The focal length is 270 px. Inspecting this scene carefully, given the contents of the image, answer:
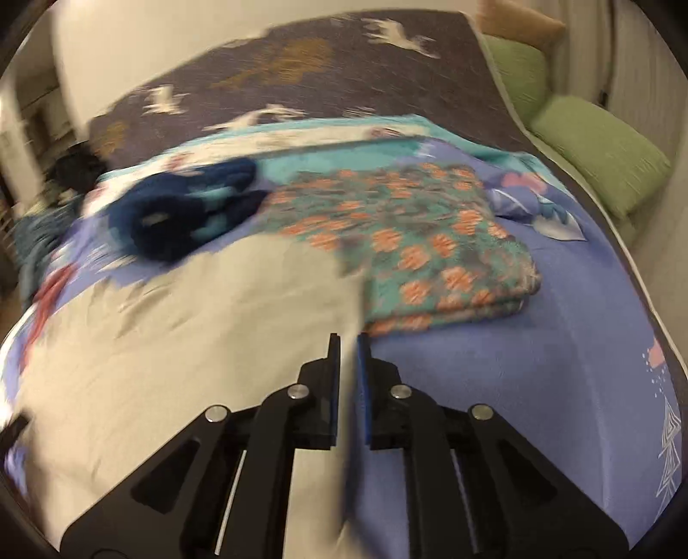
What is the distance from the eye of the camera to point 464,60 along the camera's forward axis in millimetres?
632

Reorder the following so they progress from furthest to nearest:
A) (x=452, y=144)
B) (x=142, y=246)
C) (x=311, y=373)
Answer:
(x=452, y=144) → (x=142, y=246) → (x=311, y=373)

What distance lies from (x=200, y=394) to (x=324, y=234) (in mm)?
137

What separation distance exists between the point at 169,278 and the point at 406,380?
0.219 m

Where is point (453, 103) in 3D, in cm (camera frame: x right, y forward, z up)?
(33.3, 64.1, 51.7)

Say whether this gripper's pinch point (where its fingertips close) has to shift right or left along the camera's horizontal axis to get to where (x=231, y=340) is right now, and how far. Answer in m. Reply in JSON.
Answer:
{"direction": "left", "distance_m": 0.070}

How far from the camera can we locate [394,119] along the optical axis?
609 mm

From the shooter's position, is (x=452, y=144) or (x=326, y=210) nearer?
(x=326, y=210)

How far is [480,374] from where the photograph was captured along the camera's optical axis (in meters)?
0.139

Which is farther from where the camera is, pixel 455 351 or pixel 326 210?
pixel 326 210

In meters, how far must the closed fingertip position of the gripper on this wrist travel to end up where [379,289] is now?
0.050

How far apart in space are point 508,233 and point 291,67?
905 millimetres

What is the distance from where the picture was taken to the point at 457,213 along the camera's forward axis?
20.4 centimetres

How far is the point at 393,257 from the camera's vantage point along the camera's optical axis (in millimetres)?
175

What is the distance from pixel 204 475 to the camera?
42 mm

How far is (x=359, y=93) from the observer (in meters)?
0.666

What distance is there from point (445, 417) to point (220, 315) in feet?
0.479

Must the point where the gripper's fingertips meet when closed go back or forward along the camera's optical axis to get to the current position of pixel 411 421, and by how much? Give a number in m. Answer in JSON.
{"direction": "back", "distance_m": 0.065}

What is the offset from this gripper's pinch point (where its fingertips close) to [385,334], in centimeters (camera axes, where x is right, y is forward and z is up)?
(2.4, 3.3, -0.2)

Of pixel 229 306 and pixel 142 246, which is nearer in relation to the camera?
pixel 229 306

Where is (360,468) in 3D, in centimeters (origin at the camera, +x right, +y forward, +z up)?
(0.8, 10.8, -10.0)

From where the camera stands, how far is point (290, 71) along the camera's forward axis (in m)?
0.698

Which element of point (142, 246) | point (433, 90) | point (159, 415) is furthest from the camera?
point (433, 90)

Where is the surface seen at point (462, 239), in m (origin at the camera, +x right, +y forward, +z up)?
(0.087, 0.182, 0.024)

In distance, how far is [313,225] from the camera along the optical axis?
20.0 centimetres

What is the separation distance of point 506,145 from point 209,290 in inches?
31.17

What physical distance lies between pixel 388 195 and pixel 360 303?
0.129 meters
